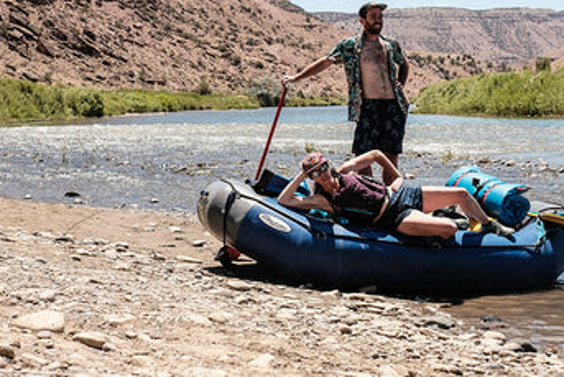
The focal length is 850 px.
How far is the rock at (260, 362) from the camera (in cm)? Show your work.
Edges: (249, 362), (274, 360)
Real span ≈ 14.4 cm
Apparent span = √((274 − 249)² + (362 − 360)²) = 25 px
Depth = focal length × real span ÷ apparent span = 850 × 14.4 ÷ 25 = 489.6 cm
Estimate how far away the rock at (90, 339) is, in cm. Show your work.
Edges: (74, 334), (105, 345)
Real span ≈ 18.5 cm
Apparent span = √((105 − 74)² + (345 − 334)²) = 33 px
Depth = focal length × real span ÷ apparent span = 850 × 18.5 ÷ 33 = 476.5 cm
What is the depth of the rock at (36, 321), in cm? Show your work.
Edges: (14, 319), (65, 322)
Real span ≈ 29.5 cm
Apparent span = √((65 − 14)² + (322 − 319)²) = 51 px
Depth = focal length × real span ÷ apparent span = 850 × 29.5 ÷ 51 = 491.7 cm
